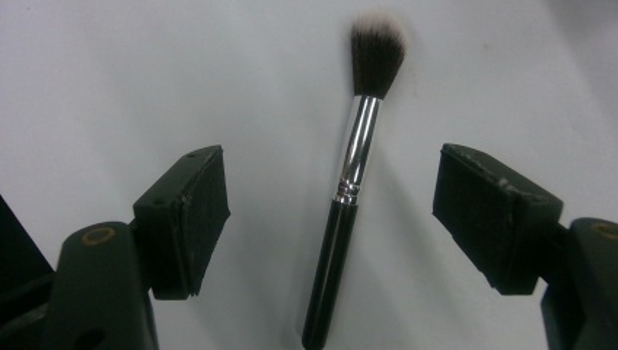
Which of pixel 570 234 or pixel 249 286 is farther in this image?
pixel 249 286

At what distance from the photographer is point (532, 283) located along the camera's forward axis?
0.075 m

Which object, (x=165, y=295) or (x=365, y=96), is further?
(x=365, y=96)

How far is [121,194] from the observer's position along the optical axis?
0.506ft

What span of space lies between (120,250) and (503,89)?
0.151 meters

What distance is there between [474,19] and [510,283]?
0.111 meters

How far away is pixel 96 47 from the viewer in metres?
0.149

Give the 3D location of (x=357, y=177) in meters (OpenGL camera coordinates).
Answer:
(0.021, -0.001, -0.135)

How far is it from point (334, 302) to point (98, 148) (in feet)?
0.442

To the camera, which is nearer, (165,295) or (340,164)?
(165,295)

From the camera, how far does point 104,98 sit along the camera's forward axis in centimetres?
15.1

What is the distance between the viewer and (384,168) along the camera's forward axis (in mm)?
142

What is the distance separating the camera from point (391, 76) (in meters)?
0.127

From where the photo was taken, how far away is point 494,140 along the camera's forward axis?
0.452 feet

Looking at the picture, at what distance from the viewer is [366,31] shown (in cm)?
13.3

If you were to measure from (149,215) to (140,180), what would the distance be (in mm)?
99

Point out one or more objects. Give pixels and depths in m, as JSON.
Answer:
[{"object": "makeup brush", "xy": [350, 191], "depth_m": 0.135}]

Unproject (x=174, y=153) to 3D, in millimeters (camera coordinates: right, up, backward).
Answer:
(-64, 10, -150)
